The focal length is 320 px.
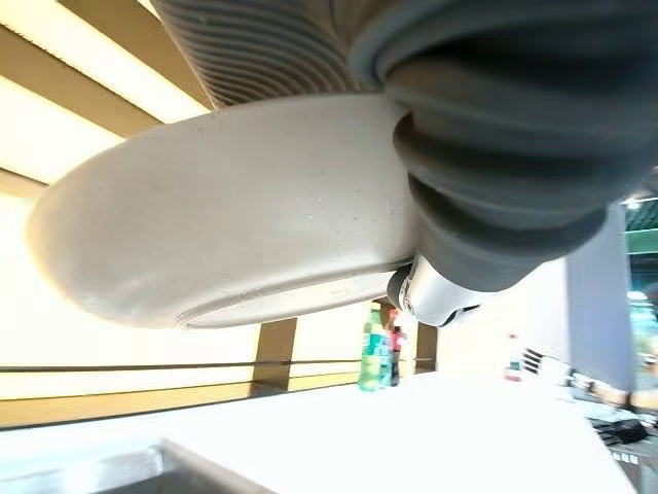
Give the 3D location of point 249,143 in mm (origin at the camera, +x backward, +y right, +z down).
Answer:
(-76, -20, -29)

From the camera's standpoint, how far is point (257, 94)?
0.339ft

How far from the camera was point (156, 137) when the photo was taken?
3.05 inches

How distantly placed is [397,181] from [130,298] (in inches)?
3.23

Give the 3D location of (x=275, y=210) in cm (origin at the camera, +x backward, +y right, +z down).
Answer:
(-8.0, -1.5, -1.4)

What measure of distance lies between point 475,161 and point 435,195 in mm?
17

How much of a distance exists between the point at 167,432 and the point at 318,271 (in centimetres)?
41.5

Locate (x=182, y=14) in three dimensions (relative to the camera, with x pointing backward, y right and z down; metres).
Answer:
(-0.082, -0.039, -0.063)

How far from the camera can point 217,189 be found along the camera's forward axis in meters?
0.079

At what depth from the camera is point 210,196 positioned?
7.9 centimetres

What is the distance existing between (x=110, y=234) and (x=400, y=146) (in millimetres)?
76

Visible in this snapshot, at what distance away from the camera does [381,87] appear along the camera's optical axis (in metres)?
0.073

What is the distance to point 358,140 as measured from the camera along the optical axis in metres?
0.079

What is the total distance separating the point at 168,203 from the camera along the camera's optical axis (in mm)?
80

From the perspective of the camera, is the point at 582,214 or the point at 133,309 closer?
the point at 582,214

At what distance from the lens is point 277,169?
78mm

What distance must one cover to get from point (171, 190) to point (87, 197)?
0.023 meters

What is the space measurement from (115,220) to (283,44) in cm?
6.3

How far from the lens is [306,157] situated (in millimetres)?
78
